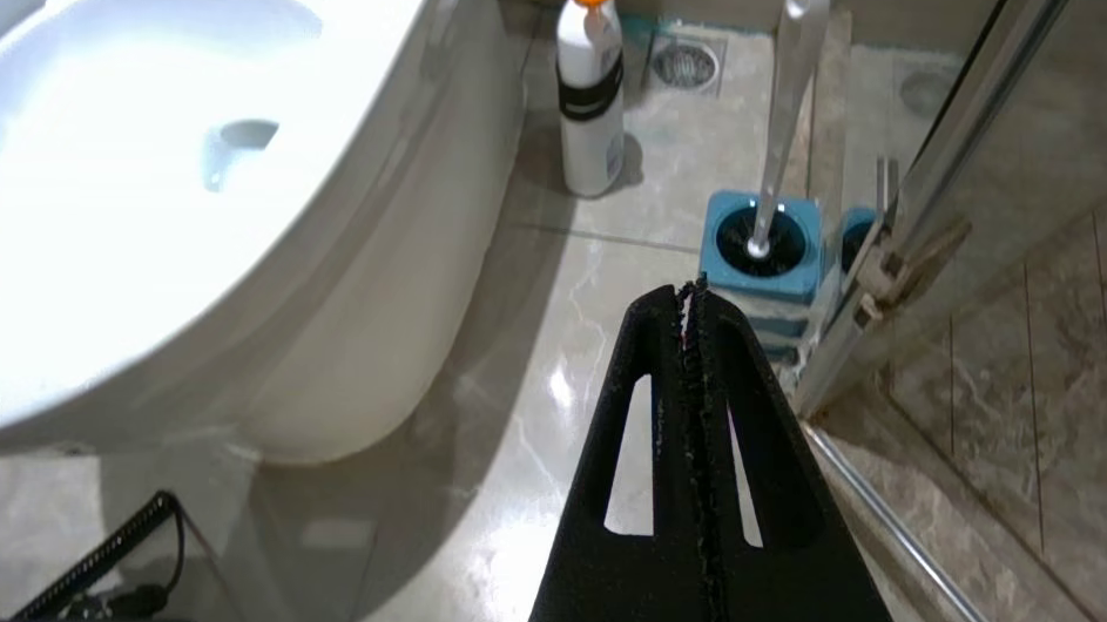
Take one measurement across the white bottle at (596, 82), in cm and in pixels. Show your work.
Actual size ≈ 6.4 cm
Edge pixels: (559, 82), (621, 82)
Size in the image = 621 - 559 = 62 px
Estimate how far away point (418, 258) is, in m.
0.731
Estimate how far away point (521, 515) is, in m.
0.735
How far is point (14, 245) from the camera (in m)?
0.523
